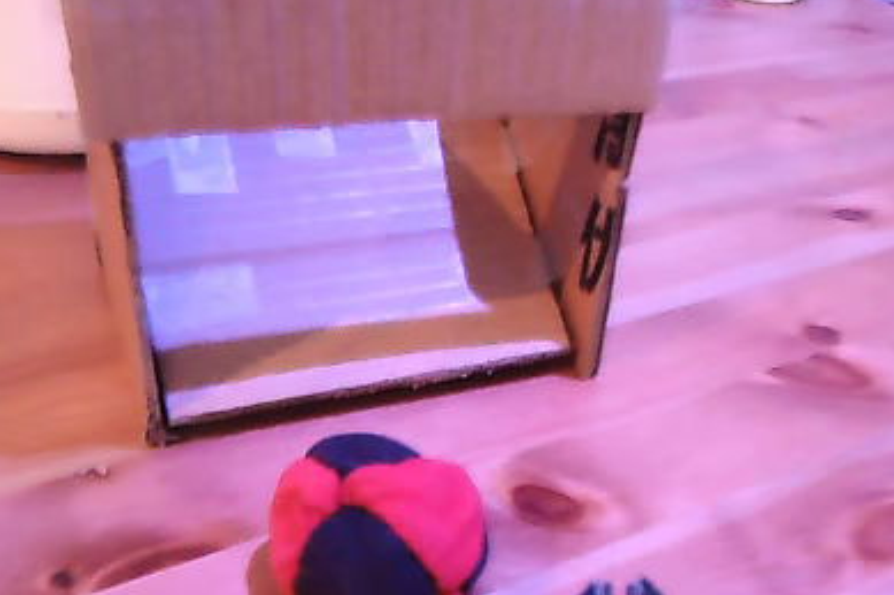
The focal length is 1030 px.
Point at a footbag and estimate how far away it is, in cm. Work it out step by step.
Location: (378, 543)
Edges: (271, 510), (476, 579)
Size in pixels = sqrt((476 - 271)^2 + (579 - 510)^2) = 216 px
Real size: about 5.2 cm
Distance = focal length * real size / size in pixels = 1030 * 5.2 / 216 = 24.8 cm
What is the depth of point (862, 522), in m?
0.316
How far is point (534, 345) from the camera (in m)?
0.348
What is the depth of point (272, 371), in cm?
32.1
